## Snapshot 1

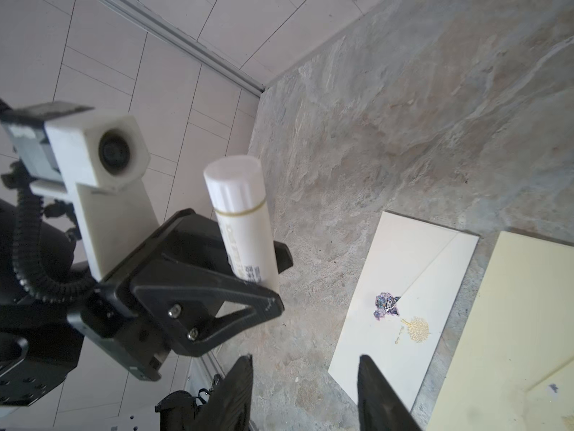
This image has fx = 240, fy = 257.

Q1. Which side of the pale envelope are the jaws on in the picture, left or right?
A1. Left

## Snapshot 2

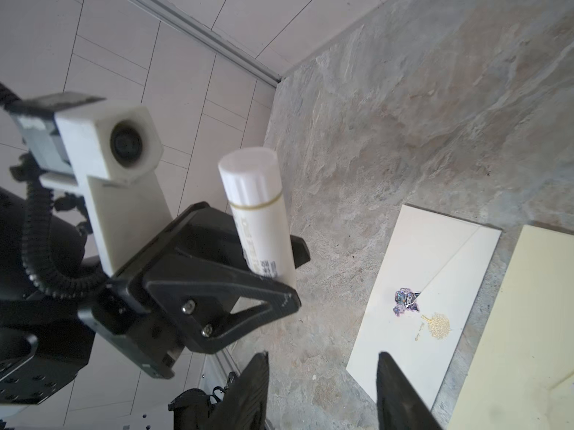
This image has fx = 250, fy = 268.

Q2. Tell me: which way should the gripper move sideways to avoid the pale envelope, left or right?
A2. Left

